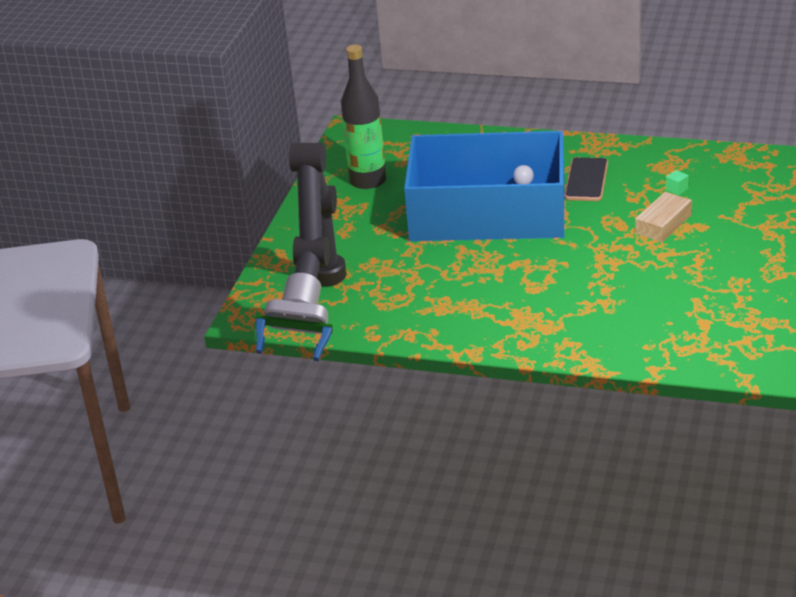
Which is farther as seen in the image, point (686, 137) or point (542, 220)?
point (686, 137)

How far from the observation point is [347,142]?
3427 millimetres

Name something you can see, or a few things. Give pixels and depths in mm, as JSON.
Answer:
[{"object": "block", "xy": [663, 217], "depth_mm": 3237}, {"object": "cube", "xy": [677, 183], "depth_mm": 3344}]

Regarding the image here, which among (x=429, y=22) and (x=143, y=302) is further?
(x=429, y=22)

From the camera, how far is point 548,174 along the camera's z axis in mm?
3415

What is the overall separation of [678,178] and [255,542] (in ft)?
3.771

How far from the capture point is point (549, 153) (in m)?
3.386

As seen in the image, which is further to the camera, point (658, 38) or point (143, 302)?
point (658, 38)

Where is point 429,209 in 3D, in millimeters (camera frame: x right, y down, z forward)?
(60, -170, 3255)

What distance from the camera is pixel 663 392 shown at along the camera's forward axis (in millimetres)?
2900

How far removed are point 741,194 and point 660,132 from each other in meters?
1.452

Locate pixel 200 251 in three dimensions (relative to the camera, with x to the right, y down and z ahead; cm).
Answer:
(-49.5, -11.8, 425.7)

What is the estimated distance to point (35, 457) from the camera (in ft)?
12.585

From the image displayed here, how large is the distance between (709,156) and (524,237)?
1.534 feet

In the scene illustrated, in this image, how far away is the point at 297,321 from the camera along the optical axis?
2.904 meters

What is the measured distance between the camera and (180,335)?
164.16 inches

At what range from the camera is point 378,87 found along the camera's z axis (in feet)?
16.773

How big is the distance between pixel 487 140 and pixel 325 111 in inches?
67.02
